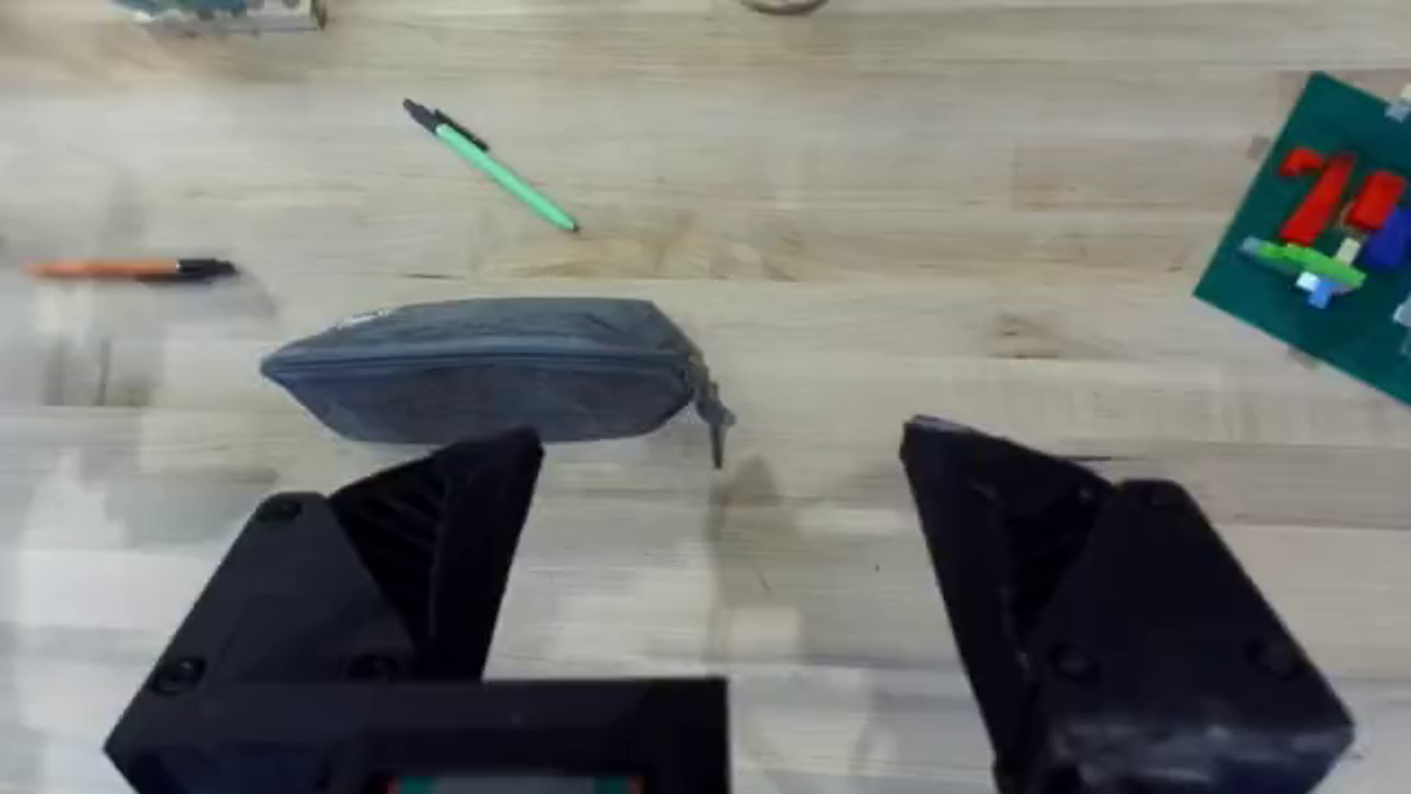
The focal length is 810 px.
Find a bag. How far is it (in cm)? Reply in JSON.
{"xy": [433, 373], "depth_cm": 40.9}
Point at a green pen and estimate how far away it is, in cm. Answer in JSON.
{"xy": [433, 120], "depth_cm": 52.5}
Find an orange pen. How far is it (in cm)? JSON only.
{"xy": [67, 267], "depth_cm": 53.6}
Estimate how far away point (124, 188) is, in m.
0.546
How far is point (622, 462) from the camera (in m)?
0.485
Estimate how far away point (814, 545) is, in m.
0.467
